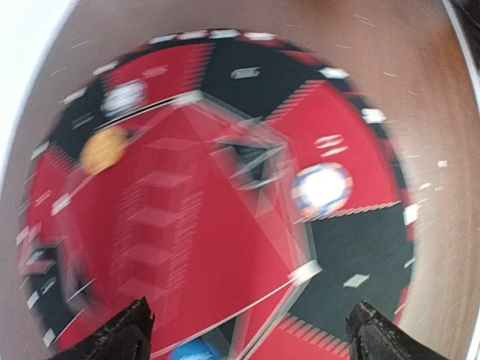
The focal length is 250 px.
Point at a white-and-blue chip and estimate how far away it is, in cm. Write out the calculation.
Pixel: (322, 187)
Edge pixels: (294, 199), (352, 179)
Apparent span = √((352 − 294)² + (199 − 179)²) = 61 px
Real span ≈ 5.4 cm
Distance = focal length × real span / apparent span = 250 × 5.4 / 61 = 22.1 cm
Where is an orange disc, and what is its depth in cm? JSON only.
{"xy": [105, 148], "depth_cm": 25.6}
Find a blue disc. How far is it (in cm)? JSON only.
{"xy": [191, 350], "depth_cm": 20.1}
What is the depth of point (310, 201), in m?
0.211
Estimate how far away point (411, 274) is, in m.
0.184
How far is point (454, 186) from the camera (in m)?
0.190
